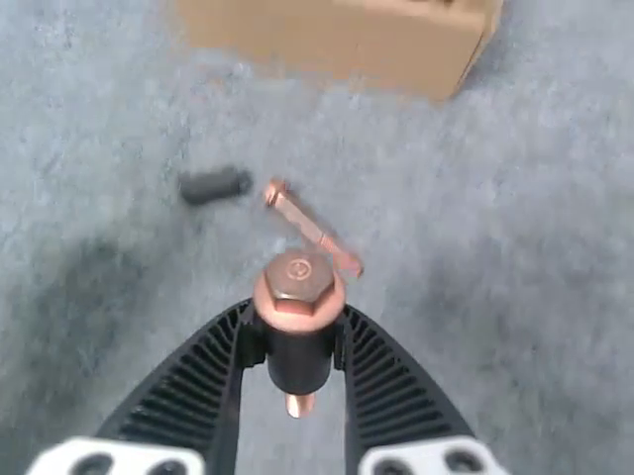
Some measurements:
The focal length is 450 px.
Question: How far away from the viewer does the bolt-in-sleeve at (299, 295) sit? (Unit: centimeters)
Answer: 10.7

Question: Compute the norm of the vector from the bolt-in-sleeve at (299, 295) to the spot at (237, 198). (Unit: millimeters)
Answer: 179

